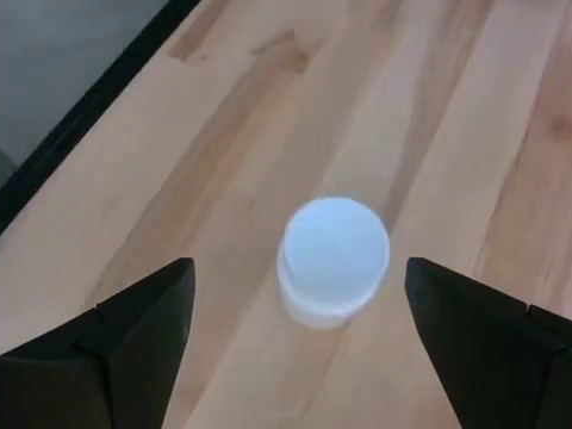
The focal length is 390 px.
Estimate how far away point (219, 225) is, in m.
0.209
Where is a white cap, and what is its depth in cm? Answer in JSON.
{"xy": [335, 246], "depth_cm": 13.1}
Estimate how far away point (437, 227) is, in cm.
20.4
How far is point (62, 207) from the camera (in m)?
0.217
